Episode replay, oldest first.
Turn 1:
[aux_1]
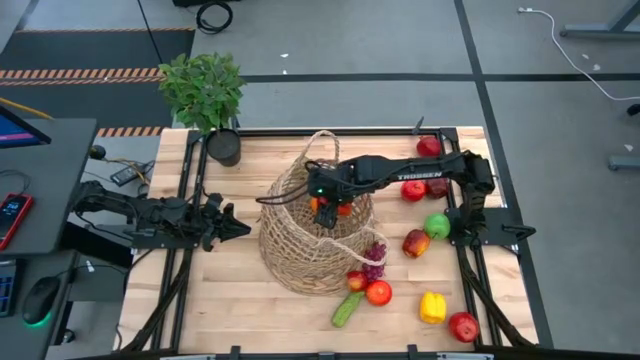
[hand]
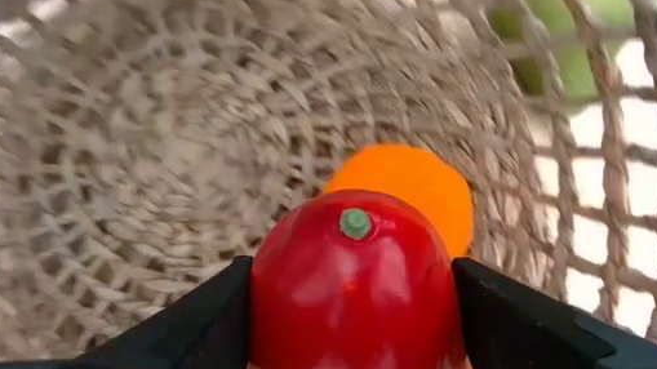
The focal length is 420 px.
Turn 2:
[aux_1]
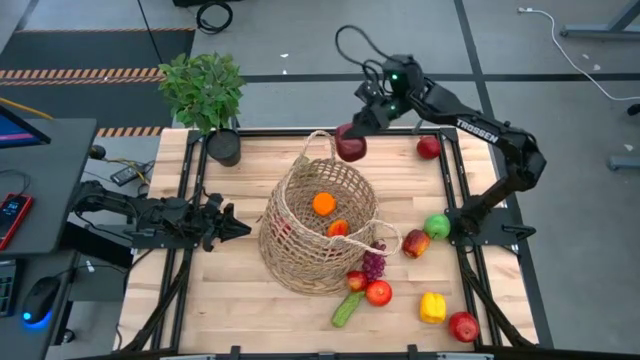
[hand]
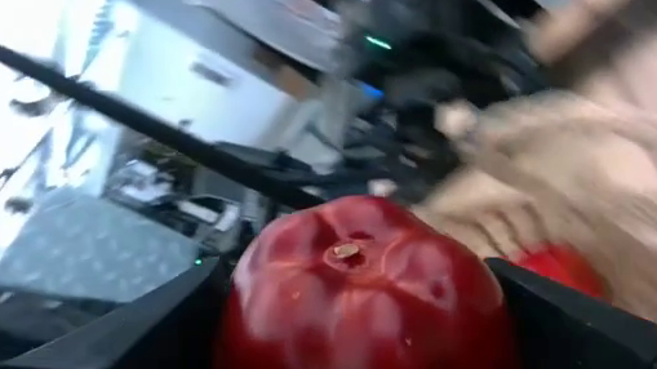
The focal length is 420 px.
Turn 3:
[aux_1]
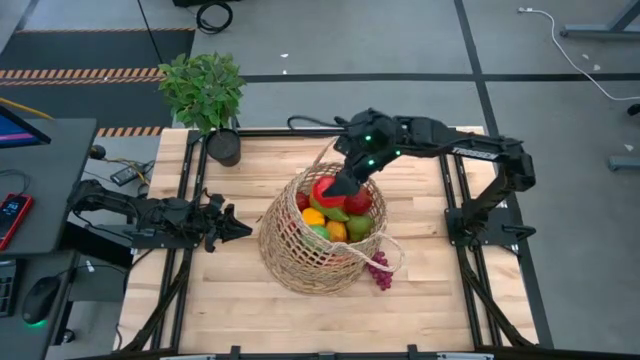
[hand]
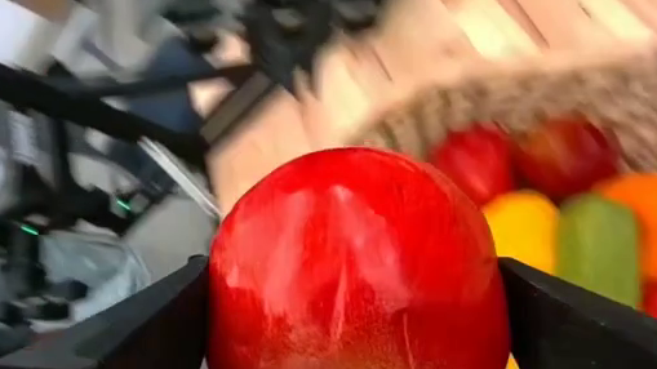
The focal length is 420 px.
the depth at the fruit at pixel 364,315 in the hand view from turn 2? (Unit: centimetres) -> 7.2
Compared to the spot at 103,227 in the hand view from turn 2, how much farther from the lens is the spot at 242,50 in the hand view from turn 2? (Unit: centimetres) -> 263.5
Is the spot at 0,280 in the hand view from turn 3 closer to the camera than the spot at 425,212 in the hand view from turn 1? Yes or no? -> No.
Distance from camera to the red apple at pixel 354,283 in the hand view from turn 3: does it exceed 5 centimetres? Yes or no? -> Yes.
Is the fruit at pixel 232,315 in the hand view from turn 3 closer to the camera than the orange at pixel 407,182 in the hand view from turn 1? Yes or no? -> Yes.
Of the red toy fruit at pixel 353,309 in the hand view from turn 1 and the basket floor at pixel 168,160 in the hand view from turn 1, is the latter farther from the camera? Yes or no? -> Yes.
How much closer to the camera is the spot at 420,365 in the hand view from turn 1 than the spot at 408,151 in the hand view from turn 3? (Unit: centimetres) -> 29.0
